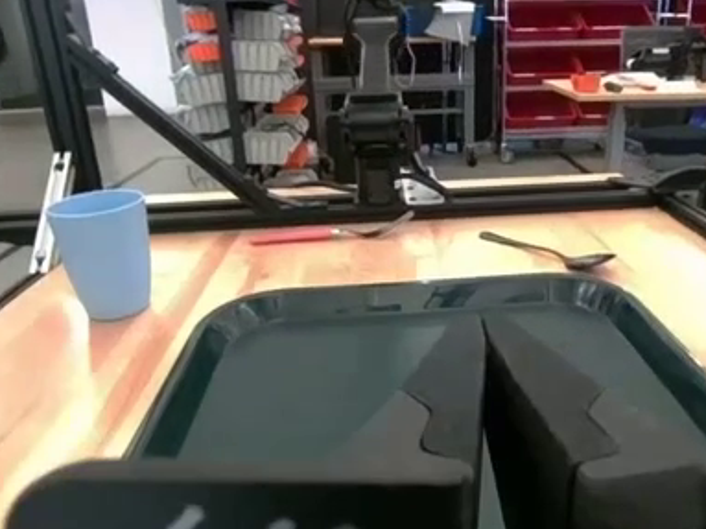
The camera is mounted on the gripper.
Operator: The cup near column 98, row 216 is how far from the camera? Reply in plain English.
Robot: From where the picture was taken, the cup near column 98, row 216 is about 47.3 cm away.
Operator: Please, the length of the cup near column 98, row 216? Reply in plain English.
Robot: Measured along its longest side, the cup near column 98, row 216 is about 11.4 cm.
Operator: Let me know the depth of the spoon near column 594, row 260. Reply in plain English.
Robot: The distance between the lens and the spoon near column 594, row 260 is 58.0 cm.
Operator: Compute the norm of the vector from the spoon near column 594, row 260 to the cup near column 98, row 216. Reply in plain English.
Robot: The direct distance between the spoon near column 594, row 260 and the cup near column 98, row 216 works out to 44.1 cm.
